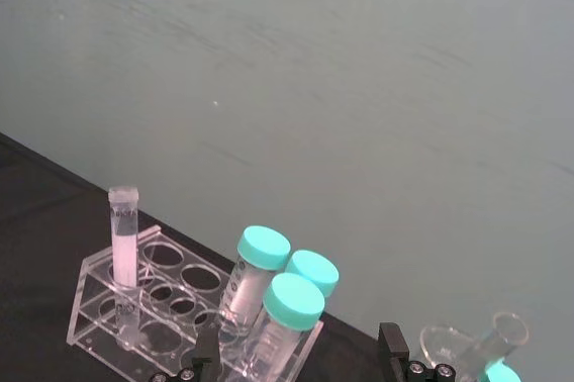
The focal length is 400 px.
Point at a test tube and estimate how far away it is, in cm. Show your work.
Position in the image: (122, 252)
Edges: (123, 186), (126, 349)
Apparent size = sqrt((126 - 123)^2 + (349 - 186)^2) = 163 px
Physical size ≈ 10.7 cm
Depth = focal length * physical size / apparent size = 400 * 10.7 / 163 = 26.3 cm
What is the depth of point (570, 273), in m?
0.648
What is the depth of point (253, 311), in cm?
28.1
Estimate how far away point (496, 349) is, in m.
0.217
